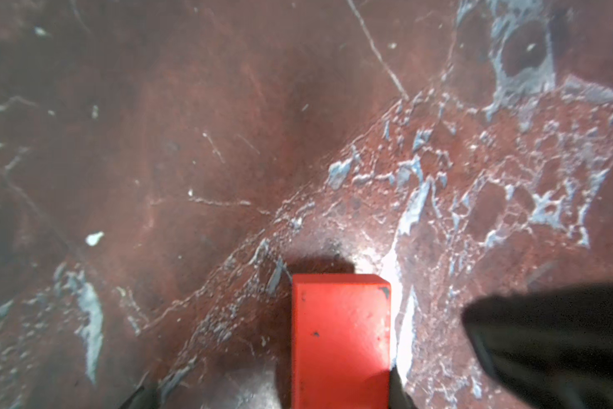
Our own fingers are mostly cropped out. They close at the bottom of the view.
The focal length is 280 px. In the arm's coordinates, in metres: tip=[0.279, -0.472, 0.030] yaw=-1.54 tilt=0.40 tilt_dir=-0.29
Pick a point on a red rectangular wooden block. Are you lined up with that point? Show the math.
Red rectangular wooden block: pixel (340, 357)
Where the gripper would land: (262, 377)
Gap right in the picture ≈ 0.022 m
Gap up in the picture ≈ 0.017 m
Picture right, in the arm's axes = (cos(yaw), sin(yaw)) = (cos(-1.54), sin(-1.54)) = (0.031, -1.000)
Picture up, in the arm's axes = (-sin(yaw), cos(yaw)) = (1.000, 0.031)
Move = gap right * picture right + gap up * picture up = 0.022 * (0.031, -1.000) + 0.017 * (1.000, 0.031) = (0.018, -0.021) m
New position = tip + move = (0.279, -0.472) + (0.018, -0.021) = (0.297, -0.493) m
Distance to move = sqrt(0.018^2 + (-0.021)^2) = 0.028 m
Lined up (within 0.02 m)? 0.028 >= 0.02, so no
